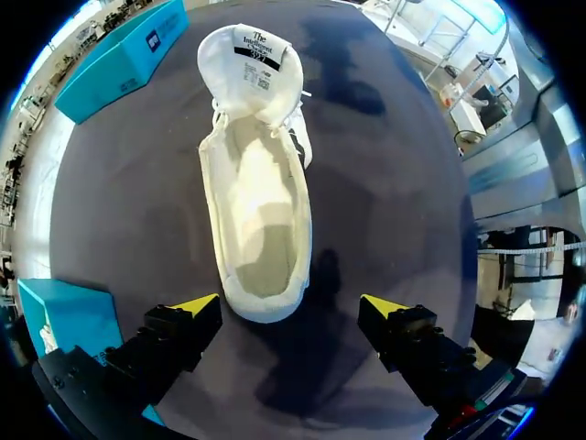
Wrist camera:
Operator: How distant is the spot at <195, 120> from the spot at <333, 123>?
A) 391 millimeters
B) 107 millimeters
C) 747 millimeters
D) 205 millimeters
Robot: D
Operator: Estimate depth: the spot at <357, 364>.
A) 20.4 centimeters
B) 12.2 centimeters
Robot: A
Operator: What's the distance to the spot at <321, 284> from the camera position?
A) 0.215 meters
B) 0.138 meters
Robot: A
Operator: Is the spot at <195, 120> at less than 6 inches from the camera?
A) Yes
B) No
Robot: B
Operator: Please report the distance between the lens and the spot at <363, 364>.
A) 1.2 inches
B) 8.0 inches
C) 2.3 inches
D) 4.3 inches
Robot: B
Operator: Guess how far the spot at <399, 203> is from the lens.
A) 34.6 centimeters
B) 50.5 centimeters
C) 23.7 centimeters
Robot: C
